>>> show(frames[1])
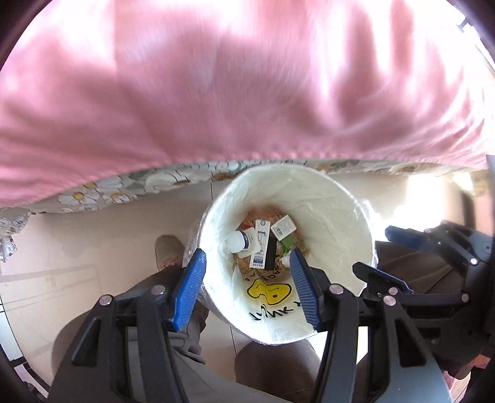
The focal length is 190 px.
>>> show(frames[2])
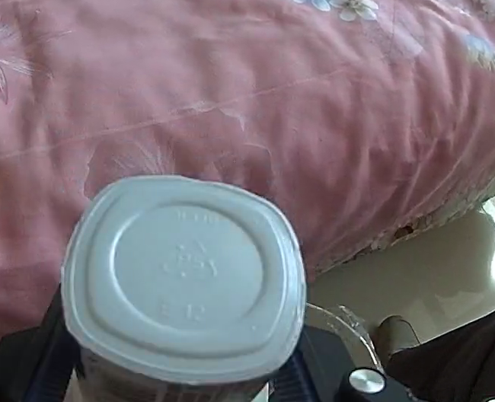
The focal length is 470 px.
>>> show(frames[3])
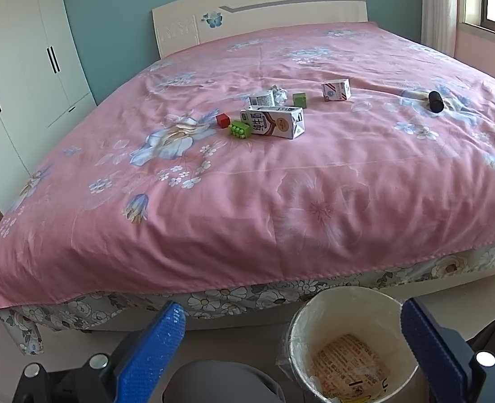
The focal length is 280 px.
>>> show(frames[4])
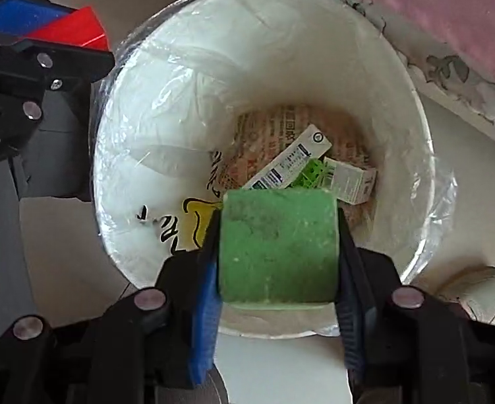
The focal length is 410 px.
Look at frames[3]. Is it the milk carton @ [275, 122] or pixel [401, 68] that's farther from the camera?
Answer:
Pixel [401, 68]
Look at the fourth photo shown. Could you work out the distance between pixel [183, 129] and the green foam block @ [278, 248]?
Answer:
308 mm
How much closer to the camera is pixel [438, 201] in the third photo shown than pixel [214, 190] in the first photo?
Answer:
188 mm
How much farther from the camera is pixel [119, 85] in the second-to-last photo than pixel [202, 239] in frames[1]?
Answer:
2163 mm
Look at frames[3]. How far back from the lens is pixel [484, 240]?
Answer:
364 mm
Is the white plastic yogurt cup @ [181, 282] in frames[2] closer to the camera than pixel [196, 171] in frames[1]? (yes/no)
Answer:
Yes
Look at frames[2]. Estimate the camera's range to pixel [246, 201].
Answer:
98 mm
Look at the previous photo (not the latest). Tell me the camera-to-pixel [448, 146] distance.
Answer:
376 mm
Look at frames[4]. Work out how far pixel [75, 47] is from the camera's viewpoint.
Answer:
144 mm
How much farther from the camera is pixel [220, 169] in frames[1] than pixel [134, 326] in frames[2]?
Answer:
134 mm
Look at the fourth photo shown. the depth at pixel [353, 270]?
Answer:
91 mm
